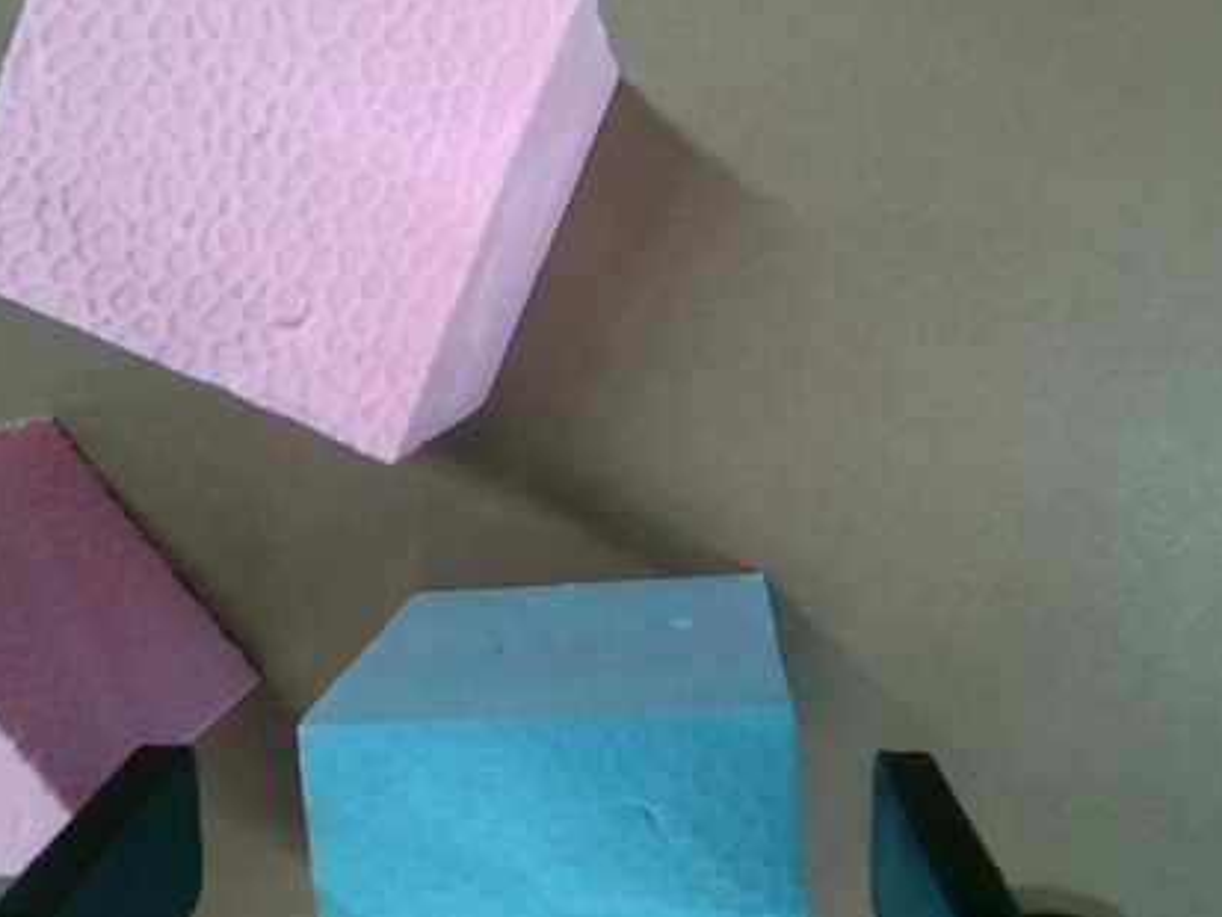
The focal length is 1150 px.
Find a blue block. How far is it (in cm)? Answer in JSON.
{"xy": [548, 770], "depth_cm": 13.1}
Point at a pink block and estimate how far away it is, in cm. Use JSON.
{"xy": [297, 102], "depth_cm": 13.0}
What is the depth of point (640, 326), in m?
0.19
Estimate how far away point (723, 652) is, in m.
0.15
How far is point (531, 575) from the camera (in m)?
0.20
